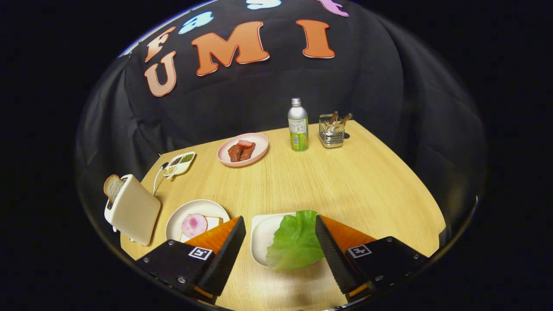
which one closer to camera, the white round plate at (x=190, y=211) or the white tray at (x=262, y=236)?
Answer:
The white tray, I think.
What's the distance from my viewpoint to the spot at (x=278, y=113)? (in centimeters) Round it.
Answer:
Around 68 centimeters.
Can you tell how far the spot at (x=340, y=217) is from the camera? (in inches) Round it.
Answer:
That's 11 inches.
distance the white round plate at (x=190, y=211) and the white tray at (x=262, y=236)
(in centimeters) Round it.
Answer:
Estimated: 22 centimeters.
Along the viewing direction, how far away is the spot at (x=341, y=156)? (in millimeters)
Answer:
I'd estimate 427 millimeters.
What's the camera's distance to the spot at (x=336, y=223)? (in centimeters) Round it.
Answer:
That's 12 centimeters.
